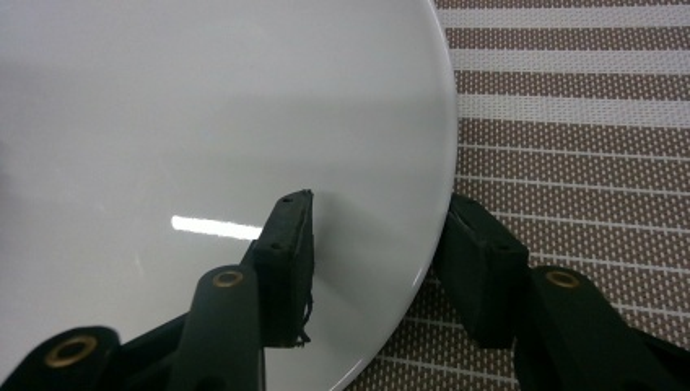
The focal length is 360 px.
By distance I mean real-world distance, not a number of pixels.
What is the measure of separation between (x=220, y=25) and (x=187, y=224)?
64mm

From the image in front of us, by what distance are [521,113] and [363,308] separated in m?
0.098

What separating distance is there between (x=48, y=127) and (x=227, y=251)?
0.312 ft

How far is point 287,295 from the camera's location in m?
0.070

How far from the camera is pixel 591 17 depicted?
0.143 m

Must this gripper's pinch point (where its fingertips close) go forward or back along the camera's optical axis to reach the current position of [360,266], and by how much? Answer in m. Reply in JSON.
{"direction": "back", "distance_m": 0.024}

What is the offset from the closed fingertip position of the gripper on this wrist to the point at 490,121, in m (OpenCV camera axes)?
(0.046, -0.034, 0.021)

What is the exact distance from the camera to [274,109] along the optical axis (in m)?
0.105

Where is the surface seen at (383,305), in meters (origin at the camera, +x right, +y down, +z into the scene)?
(0.009, 0.026, 0.083)

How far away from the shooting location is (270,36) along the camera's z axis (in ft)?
0.347

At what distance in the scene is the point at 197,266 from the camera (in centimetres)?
10.4

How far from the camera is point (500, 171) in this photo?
0.126 m

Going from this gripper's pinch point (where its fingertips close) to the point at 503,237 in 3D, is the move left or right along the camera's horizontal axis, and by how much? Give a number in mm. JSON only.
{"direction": "right", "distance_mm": 24}

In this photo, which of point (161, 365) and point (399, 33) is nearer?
point (161, 365)

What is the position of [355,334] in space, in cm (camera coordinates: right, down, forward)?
(0.3, 3.3, 8.4)

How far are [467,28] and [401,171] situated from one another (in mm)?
98

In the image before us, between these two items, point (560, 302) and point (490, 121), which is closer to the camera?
point (560, 302)

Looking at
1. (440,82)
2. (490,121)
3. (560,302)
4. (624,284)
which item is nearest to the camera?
(560,302)

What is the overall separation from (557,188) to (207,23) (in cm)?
13.0

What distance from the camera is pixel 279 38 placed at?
10.4 centimetres

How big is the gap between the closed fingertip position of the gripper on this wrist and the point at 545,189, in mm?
62

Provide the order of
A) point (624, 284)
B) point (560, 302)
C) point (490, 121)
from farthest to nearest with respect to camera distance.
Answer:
point (490, 121), point (624, 284), point (560, 302)

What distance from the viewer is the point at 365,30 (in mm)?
94

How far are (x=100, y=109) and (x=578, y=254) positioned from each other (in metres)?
0.172

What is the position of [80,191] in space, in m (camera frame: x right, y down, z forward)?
(-0.094, -0.001, 0.125)

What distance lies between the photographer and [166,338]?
0.063m

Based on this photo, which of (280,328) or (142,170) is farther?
(142,170)
